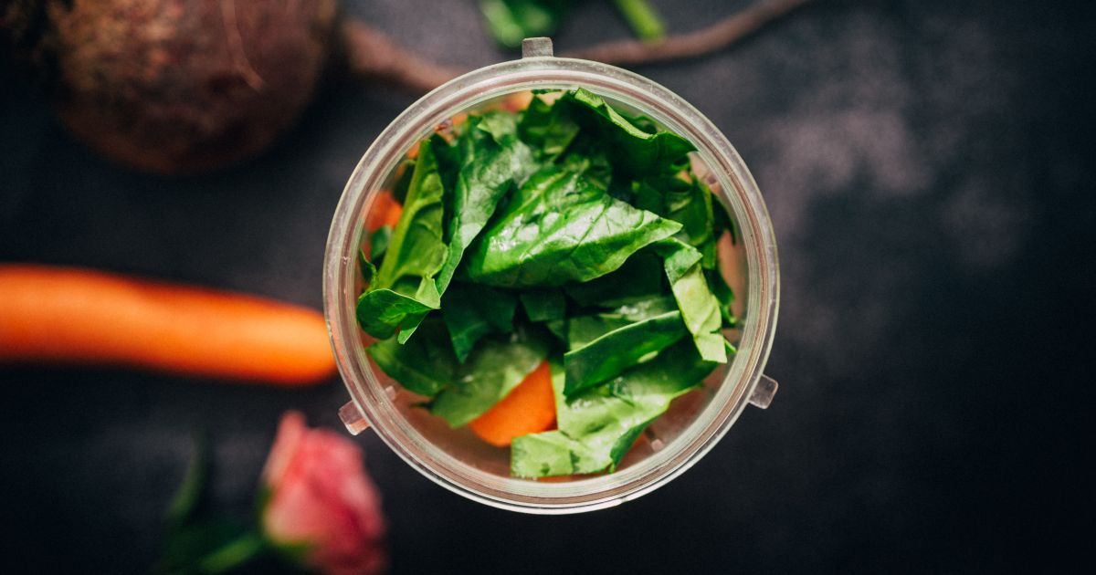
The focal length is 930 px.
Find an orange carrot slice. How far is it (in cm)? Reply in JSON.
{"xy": [520, 411], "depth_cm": 21.4}
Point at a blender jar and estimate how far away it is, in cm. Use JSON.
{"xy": [681, 416], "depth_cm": 22.3}
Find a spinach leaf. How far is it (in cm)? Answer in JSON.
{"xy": [560, 232], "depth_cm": 19.4}
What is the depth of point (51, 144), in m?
0.283
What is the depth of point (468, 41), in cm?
28.3
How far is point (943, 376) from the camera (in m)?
0.291
